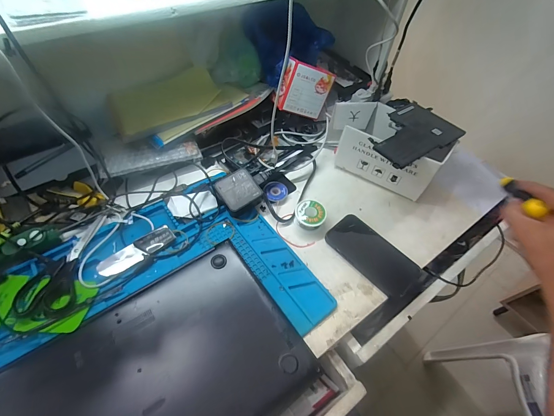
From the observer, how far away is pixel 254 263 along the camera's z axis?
44.8 centimetres

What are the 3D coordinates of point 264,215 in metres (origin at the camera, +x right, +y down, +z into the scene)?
(-0.023, 0.013, 0.506)

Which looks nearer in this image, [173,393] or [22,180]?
[173,393]

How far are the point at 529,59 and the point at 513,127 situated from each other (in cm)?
26.7

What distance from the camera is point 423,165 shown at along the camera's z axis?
1.576 feet

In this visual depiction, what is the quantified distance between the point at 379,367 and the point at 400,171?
830mm

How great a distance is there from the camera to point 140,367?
337mm

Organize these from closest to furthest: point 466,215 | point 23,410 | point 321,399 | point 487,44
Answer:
point 23,410
point 321,399
point 466,215
point 487,44

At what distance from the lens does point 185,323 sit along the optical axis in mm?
369

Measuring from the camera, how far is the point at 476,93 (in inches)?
48.17

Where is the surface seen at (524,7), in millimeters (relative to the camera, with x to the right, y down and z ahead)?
(817, -661, 935)

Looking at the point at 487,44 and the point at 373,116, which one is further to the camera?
the point at 487,44

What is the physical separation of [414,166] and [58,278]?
1.886ft

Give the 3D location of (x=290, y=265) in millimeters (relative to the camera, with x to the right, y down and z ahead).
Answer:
(22, 91, 446)

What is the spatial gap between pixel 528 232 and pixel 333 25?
2.229 feet

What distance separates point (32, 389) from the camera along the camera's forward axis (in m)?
0.320

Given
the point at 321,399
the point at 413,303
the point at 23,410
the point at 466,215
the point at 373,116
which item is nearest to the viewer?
the point at 23,410

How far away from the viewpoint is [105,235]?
1.479 feet

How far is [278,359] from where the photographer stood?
0.349 metres

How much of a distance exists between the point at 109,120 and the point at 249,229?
1.062ft

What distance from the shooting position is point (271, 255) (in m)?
0.457

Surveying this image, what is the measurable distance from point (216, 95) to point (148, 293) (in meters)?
0.389

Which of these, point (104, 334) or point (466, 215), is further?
point (466, 215)
